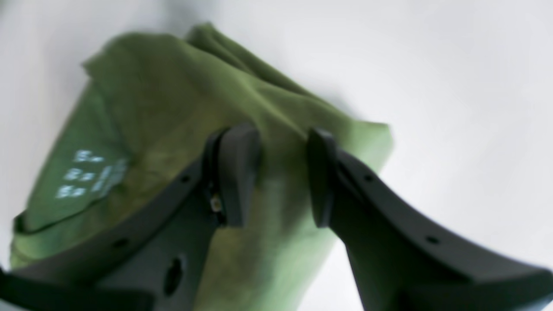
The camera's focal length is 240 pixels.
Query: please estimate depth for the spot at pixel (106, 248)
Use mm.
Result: 54 mm
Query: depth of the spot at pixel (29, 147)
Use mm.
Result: 214 mm
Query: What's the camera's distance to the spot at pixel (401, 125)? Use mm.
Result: 197 mm
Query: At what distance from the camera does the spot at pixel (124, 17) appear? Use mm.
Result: 219 mm
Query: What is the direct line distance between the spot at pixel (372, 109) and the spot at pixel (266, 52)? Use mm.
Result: 102 mm
